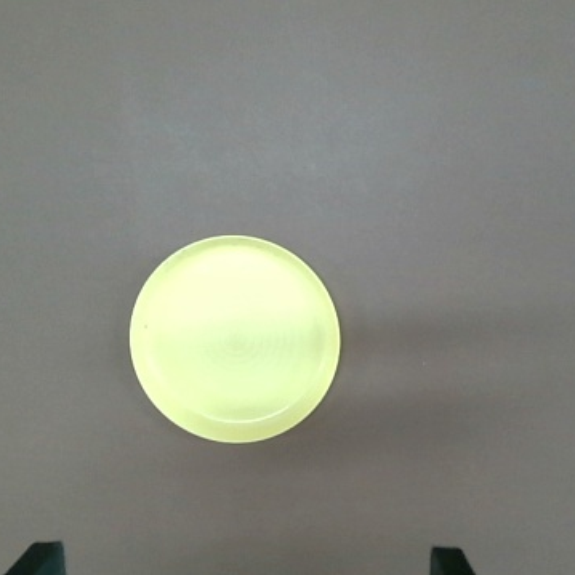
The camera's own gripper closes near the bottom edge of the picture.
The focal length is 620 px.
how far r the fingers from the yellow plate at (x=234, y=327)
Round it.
0.40 metres

